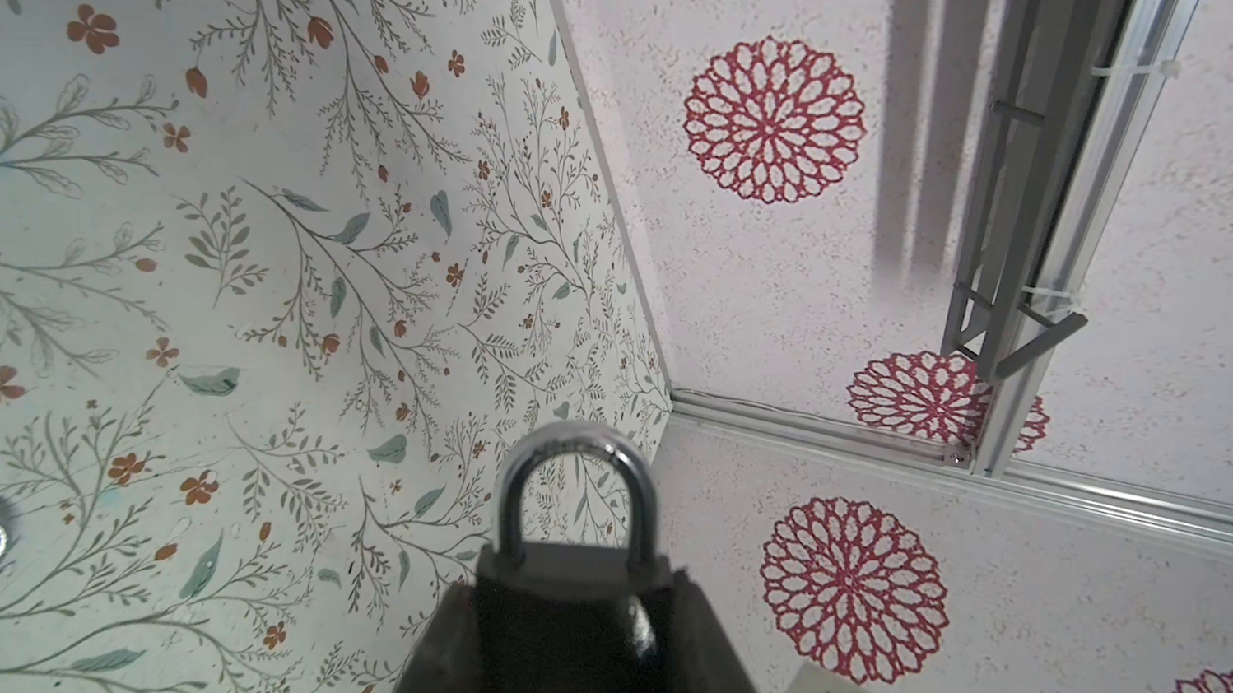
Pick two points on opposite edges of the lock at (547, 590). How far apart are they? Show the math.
True span: about 3.1 cm
Edge pixels: (476, 586), (671, 599)
Apparent span = sqrt((671 - 476)^2 + (599 - 586)^2) = 195 px
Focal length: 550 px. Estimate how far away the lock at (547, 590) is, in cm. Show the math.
Depth = focal length * true span / apparent span = 550 * 3.1 / 195 = 8.7 cm
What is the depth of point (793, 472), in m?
0.802
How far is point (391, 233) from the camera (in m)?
0.365
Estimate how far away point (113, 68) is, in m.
0.232
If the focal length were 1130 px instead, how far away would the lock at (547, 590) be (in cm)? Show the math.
Depth = focal length * true span / apparent span = 1130 * 3.1 / 195 = 18.0 cm
